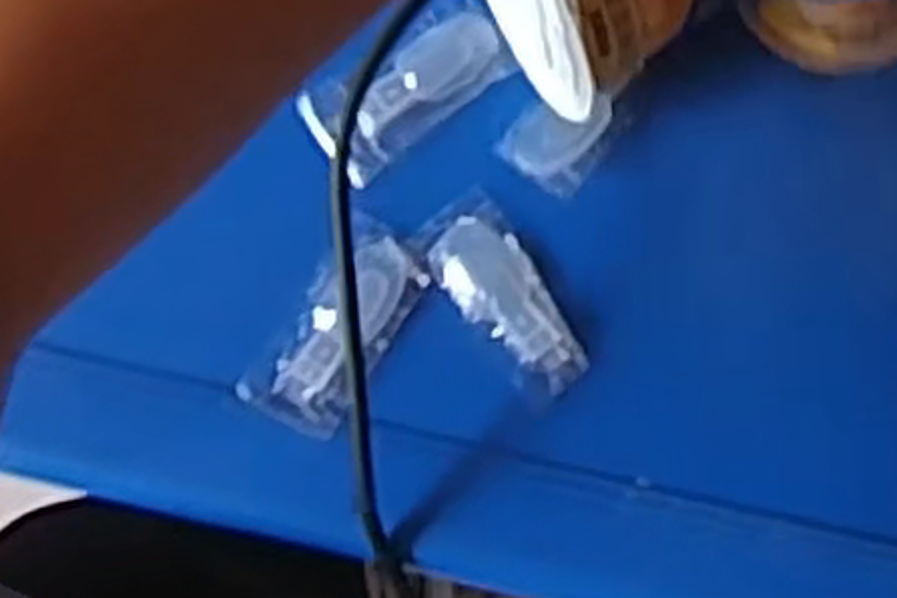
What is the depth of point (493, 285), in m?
0.43
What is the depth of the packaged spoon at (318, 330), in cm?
43.2
